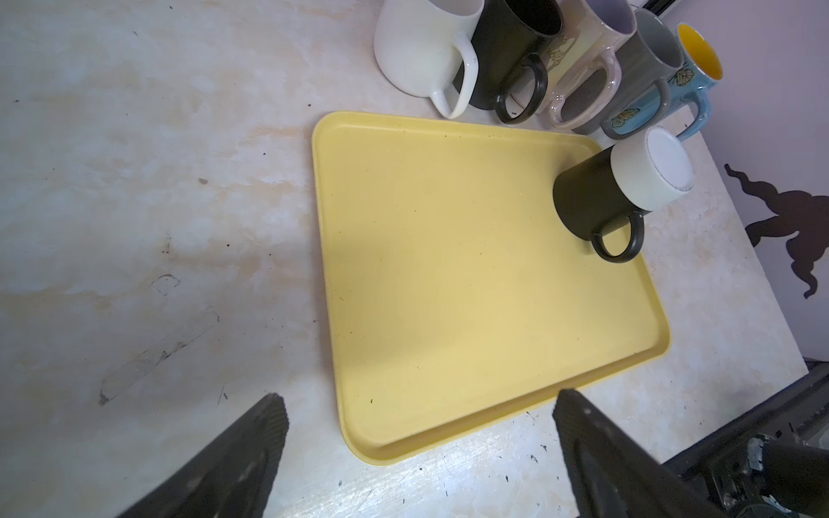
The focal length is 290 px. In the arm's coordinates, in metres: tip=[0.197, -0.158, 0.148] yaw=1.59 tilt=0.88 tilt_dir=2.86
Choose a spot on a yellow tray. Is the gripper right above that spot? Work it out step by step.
Yellow tray: at (482, 311)
Where the gripper would land: (353, 387)
Gap right in the picture ≈ 0.114 m
Gap up in the picture ≈ 0.057 m
Picture right, in the arm's axes = (cos(yaw), sin(yaw)) = (cos(1.59), sin(1.59)) = (-0.019, 1.000)
Picture up, in the arm's axes = (-sin(yaw), cos(yaw)) = (-1.000, -0.019)
Move = gap right * picture right + gap up * picture up = 0.114 * (-0.019, 1.000) + 0.057 * (-1.000, -0.019) = (-0.059, 0.113) m
Target = tip + move = (0.197, -0.158) + (-0.059, 0.113) = (0.138, -0.045) m
Length of the move = sqrt((-0.059)^2 + 0.113^2) = 0.127 m
Lined up (within 0.02 m)? 0.127 >= 0.02, so no
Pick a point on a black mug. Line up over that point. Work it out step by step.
Black mug: at (519, 26)
Where the gripper would land: (353, 387)
Gap right in the picture ≈ 0.113 m
Gap up in the picture ≈ 0.285 m
Picture right, in the arm's axes = (cos(yaw), sin(yaw)) = (cos(1.59), sin(1.59)) = (-0.019, 1.000)
Picture up, in the arm's axes = (-sin(yaw), cos(yaw)) = (-1.000, -0.019)
Move = gap right * picture right + gap up * picture up = 0.113 * (-0.019, 1.000) + 0.285 * (-1.000, -0.019) = (-0.287, 0.108) m
Target = tip + move = (0.197, -0.158) + (-0.287, 0.108) = (-0.090, -0.050) m
Length of the move = sqrt((-0.287)^2 + 0.108^2) = 0.307 m
Lined up before moving (within 0.02 m)? 0.307 >= 0.02, so no
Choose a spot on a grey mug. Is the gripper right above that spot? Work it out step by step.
Grey mug: at (649, 56)
Where the gripper would land: (353, 387)
Gap right in the picture ≈ 0.272 m
Gap up in the picture ≈ 0.300 m
Picture right, in the arm's axes = (cos(yaw), sin(yaw)) = (cos(1.59), sin(1.59)) = (-0.019, 1.000)
Picture up, in the arm's axes = (-sin(yaw), cos(yaw)) = (-1.000, -0.019)
Move = gap right * picture right + gap up * picture up = 0.272 * (-0.019, 1.000) + 0.300 * (-1.000, -0.019) = (-0.305, 0.266) m
Target = tip + move = (0.197, -0.158) + (-0.305, 0.266) = (-0.108, 0.108) m
Length of the move = sqrt((-0.305)^2 + 0.266^2) = 0.405 m
Lined up (within 0.02 m)? 0.405 >= 0.02, so no
